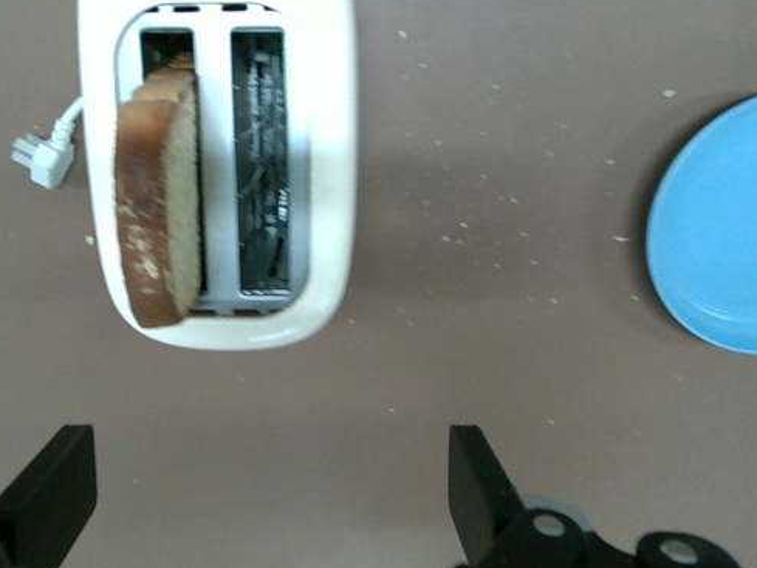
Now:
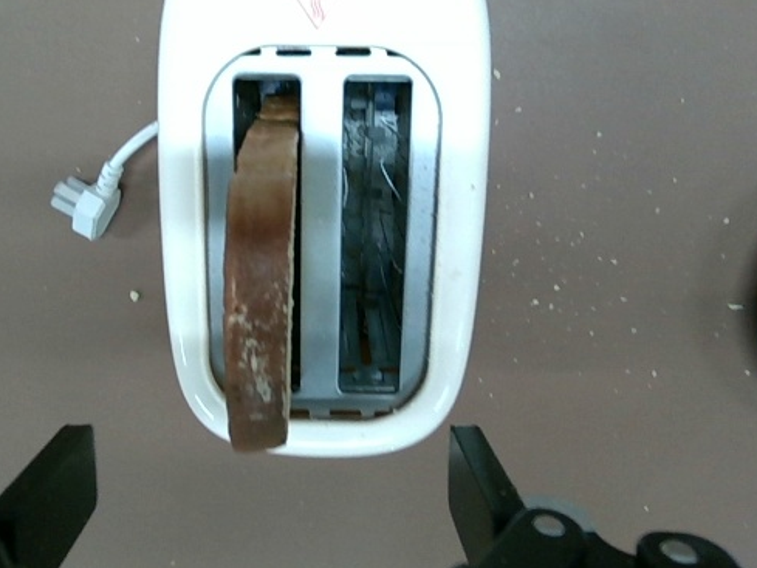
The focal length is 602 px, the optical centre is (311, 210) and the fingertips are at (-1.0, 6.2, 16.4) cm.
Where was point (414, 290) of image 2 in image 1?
[295, 206]
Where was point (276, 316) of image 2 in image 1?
[154, 207]
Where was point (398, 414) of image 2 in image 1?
[289, 310]
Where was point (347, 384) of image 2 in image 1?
[249, 290]
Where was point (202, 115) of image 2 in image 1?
[114, 63]
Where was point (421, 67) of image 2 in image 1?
[290, 19]
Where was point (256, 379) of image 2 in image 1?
[142, 258]
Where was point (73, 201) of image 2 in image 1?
[30, 154]
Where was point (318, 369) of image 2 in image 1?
[222, 277]
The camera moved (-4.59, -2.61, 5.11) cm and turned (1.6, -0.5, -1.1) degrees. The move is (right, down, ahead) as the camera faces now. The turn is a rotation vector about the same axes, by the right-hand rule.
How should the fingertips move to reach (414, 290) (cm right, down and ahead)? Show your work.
In image 1: (295, 206)
Lens distortion: small
Without the rotation = (295, 206) rotated by (-1.6, 0.5, 1.1) degrees = (300, 223)
Shift in x = 300 - 414 = -114 px
Pixels from centre = 300 - 311 = -11 px
Depth = (focal length × move right - pixels from centre × move ahead) / shift = (602 × (-4.59) - (-11) × 5.11) / (-114) = (-2763.18 - (-56.21)) / (-114) = -2706.97 / (-114) = 23.7 cm
Right of the camera = (x - centre x) × depth / focal length = (414 - 311) × 23.7 / 602 = 4.1 cm
Down from the camera = (y - centre y) × depth / focal length = (290 - 210) × 23.7 / 602 = 3.1 cm
From the fingertips = (right, down, depth) - fingertips = (4.1, 3.1, 23.7) - (-1.0, 6.2, 16.4) = (5.1, -3.1, 7.3) cm
Between the fingers? no
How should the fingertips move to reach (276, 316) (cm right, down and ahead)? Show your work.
In image 1: (154, 207)
Lens distortion: small
Without the rotation = (154, 207) rotated by (-1.6, 0.5, 1.1) degrees = (159, 221)
Shift in x = 159 - 276 = -117 px
Pixels from centre = 159 - 311 = -152 px
Depth = (focal length × move right - pixels from centre × move ahead) / shift = (602 × (-4.59) - (-152) × 5.11) / (-117) = (-2763.18 - (-776.72)) / (-117) = -1986.46 / (-117) = 17.0 cm
Right of the camera = (x - centre x) × depth / focal length = (276 - 311) × 17.0 / 602 = -1.0 cm
Down from the camera = (y - centre y) × depth / focal length = (316 - 210) × 17.0 / 602 = 3.0 cm
From the fingertips = (right, down, depth) - fingertips = (-1.0, 3.0, 17.0) - (-1.0, 6.2, 16.4) = (0.0, -3.2, 0.6) cm
Between the fingers? no
